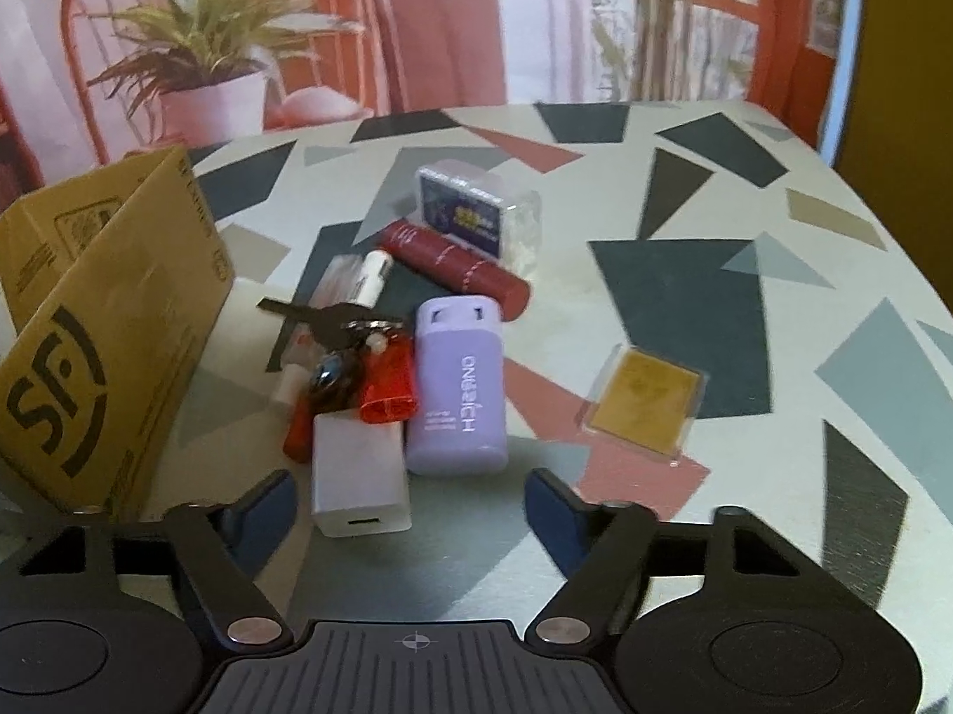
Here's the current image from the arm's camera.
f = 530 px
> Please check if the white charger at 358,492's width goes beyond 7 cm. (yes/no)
No.
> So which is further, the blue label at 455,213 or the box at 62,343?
blue label
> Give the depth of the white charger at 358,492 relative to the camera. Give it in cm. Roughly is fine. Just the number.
19
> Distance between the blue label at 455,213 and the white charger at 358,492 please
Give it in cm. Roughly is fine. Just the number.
17
